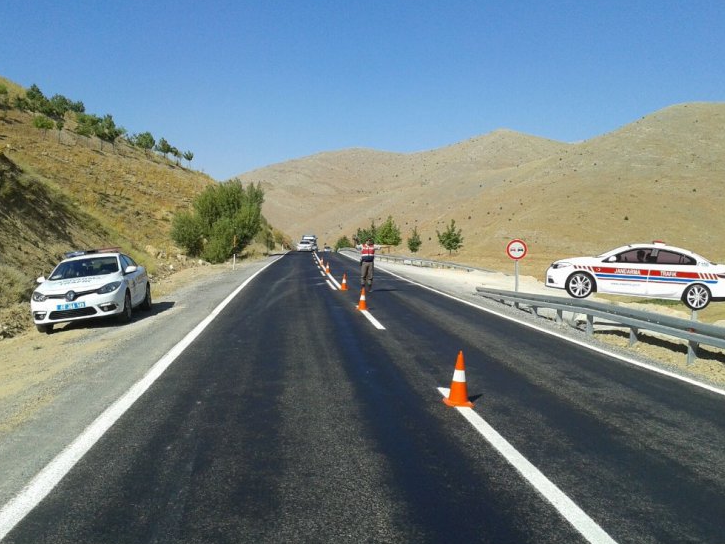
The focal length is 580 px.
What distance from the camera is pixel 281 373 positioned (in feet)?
24.7

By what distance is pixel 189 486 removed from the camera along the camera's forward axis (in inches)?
160

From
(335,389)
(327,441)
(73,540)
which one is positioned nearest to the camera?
(73,540)

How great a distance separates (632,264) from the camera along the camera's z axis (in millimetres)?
17473

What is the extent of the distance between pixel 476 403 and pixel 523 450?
1454mm

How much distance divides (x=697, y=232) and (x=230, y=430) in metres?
74.5

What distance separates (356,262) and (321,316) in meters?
35.5

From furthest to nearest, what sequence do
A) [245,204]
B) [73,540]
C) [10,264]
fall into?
1. [245,204]
2. [10,264]
3. [73,540]

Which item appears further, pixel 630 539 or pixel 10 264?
pixel 10 264

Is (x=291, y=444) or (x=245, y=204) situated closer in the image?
(x=291, y=444)

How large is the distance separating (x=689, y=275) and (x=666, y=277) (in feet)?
1.94

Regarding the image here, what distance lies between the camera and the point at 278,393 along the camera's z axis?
6541mm

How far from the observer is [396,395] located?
654 centimetres

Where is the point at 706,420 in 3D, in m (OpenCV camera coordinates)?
(3.50, 1.51, 5.90)

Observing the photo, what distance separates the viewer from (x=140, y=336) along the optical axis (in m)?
10.5

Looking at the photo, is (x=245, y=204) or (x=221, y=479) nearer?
(x=221, y=479)

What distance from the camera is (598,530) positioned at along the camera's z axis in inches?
138

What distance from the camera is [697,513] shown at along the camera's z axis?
3.78 m

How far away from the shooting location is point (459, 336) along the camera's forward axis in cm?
1097

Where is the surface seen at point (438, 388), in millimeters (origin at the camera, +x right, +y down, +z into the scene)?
(905, 1388, 6893)

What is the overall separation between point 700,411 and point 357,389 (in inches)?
147

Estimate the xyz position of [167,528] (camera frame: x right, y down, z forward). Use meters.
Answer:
(-1.18, 1.55, 3.48)

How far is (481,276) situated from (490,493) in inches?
1283
